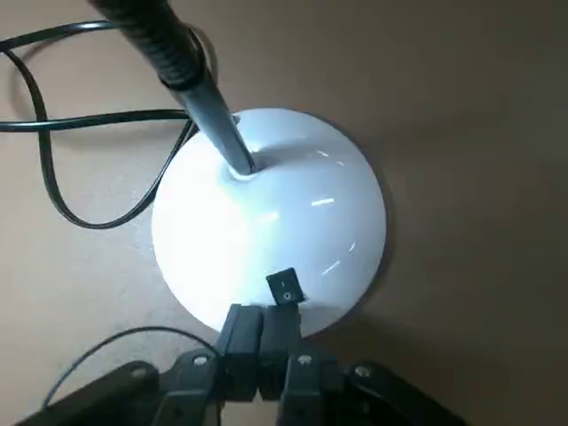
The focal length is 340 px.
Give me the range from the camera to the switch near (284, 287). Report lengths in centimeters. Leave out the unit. 17.8
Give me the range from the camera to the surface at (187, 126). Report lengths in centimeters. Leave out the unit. 21.4
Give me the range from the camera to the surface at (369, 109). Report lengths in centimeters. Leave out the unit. 21.2
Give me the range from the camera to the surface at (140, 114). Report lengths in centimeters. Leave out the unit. 19.1
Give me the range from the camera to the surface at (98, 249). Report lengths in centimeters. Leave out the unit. 21.4
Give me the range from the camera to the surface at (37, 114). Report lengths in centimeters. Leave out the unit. 22.0
